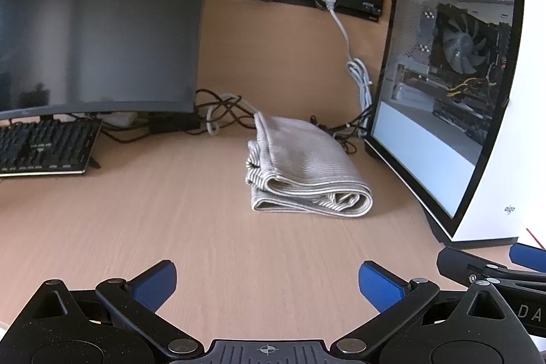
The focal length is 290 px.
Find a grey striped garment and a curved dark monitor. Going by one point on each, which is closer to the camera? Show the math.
Grey striped garment: at (304, 167), depth ≈ 38.6 cm
Curved dark monitor: at (74, 32), depth ≈ 34.5 cm
Comparison: 34.5 < 38.6
Closer to the camera: curved dark monitor
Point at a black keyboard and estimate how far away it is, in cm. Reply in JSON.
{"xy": [25, 149], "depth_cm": 37.9}
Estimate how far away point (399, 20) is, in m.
0.445
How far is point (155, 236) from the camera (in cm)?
31.3
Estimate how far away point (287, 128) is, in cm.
46.1
